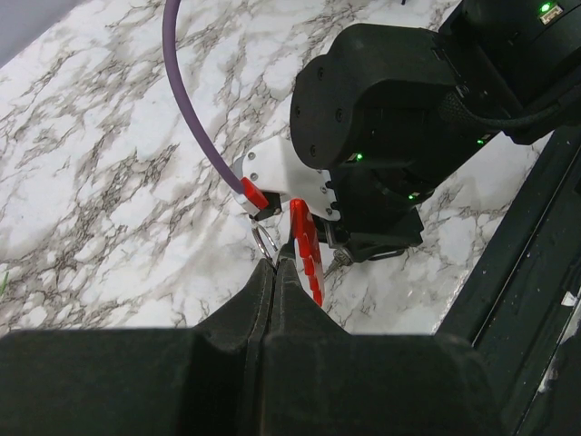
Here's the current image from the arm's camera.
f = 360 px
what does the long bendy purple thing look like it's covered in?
plastic
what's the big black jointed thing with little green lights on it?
it's a robot arm.
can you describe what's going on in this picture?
a black robot arm with a white and red gripper reaches in from the right over a pale surface with grey marble-like veins. a purple cable curves down to it from the top, and the dark jaws of another gripper come up from the bottom edge. there's a thin shiny metal loop where the two grippers meet.
How far away does the spot at pixel (x=306, y=250) sit from the point where this was shot in inches?
8.3
Okay, how far behind the spot at pixel (x=448, y=60) does the spot at pixel (x=363, y=273) sit in inches?
8.2
At what distance from the camera does the spot at pixel (x=35, y=78) appear in inches?
20.6
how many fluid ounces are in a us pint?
16 us fluid ounces
how about the spot at pixel (x=289, y=90), is it farther than 10 inches from the camera
True or false?
true
